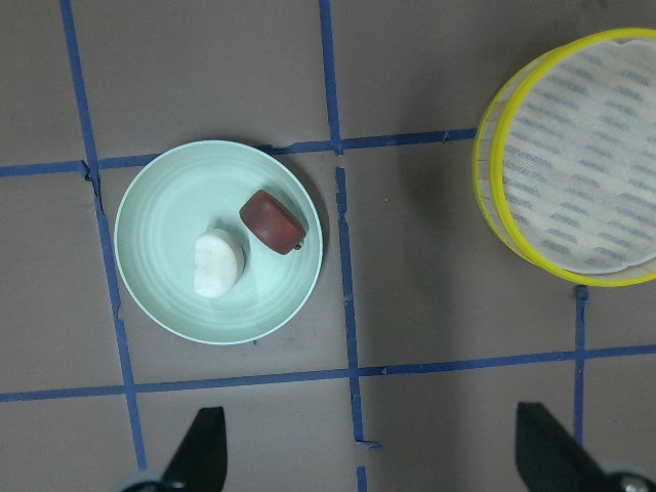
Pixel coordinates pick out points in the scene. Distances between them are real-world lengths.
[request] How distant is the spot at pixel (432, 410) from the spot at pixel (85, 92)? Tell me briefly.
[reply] Roughly 0.480 m.
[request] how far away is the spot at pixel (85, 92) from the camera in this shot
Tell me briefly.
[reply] Around 0.456 m.
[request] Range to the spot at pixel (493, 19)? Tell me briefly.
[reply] That's 0.445 m.
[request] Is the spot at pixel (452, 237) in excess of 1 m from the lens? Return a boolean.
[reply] False
